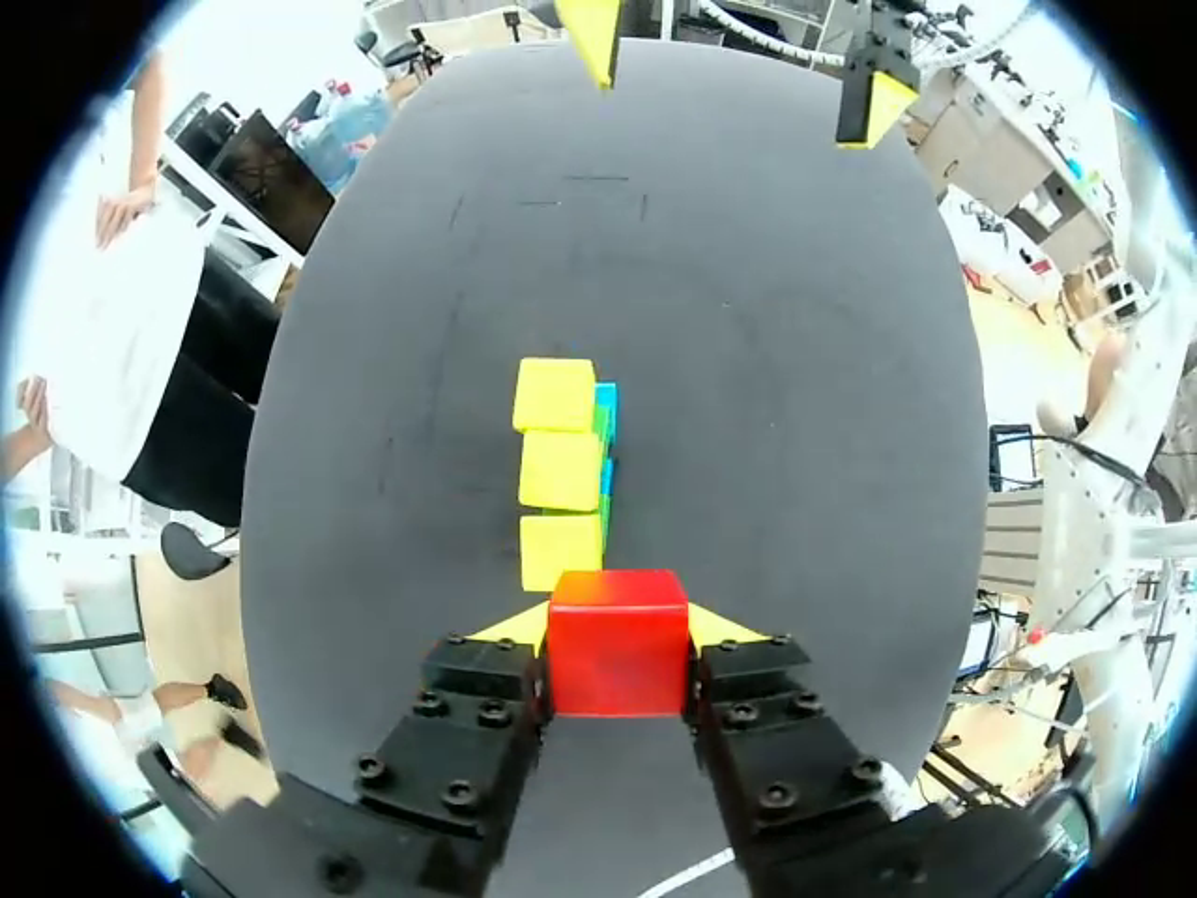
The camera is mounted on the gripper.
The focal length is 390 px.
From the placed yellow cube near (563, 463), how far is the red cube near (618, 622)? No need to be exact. 3 inches
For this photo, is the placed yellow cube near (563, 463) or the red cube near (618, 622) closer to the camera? the red cube
